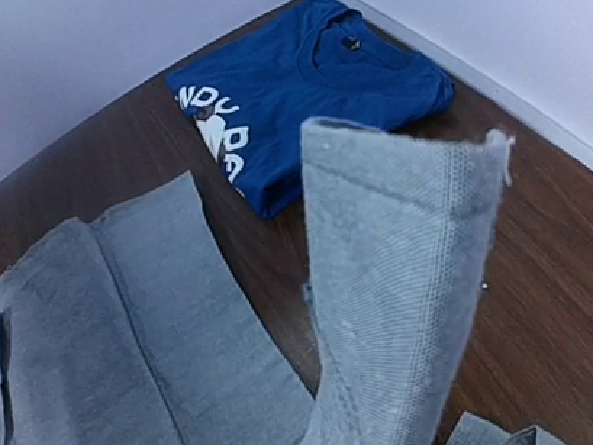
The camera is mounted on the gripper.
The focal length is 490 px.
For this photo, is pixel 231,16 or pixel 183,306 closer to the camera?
Looking at pixel 231,16 and pixel 183,306, what sits nearer the lens is pixel 183,306.
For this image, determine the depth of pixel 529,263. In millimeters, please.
Relative to the camera, pixel 529,263 sits at a depth of 316 mm.
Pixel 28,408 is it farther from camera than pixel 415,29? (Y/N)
N
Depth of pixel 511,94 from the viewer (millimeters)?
Pixel 511,94 is at a depth of 429 mm.
